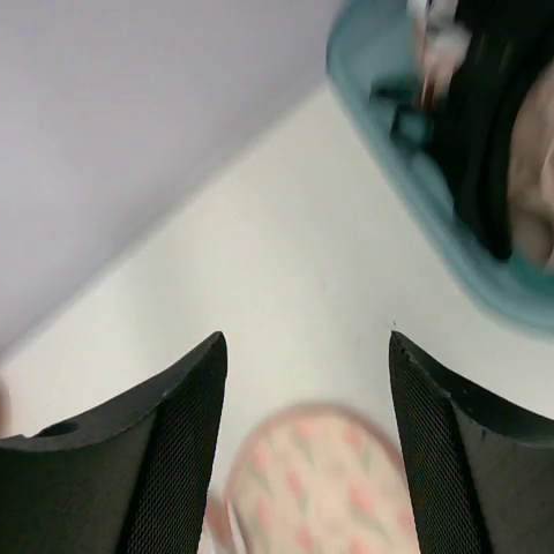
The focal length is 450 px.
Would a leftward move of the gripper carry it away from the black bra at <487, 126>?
yes
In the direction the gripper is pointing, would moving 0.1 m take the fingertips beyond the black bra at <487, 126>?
no
